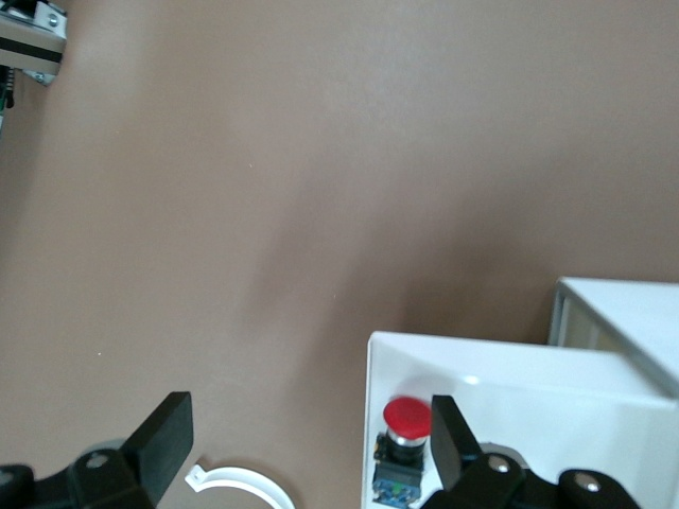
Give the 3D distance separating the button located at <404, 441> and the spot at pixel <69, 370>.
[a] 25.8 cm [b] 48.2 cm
b
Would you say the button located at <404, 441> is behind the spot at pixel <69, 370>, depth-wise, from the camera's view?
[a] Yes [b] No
b
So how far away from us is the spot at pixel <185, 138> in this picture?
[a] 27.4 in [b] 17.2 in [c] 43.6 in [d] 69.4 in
b
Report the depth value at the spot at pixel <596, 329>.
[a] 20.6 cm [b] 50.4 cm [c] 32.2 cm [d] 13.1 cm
c
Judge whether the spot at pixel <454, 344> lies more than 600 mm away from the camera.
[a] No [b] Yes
a
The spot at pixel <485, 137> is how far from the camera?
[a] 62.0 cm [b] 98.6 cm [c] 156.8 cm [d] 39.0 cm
d
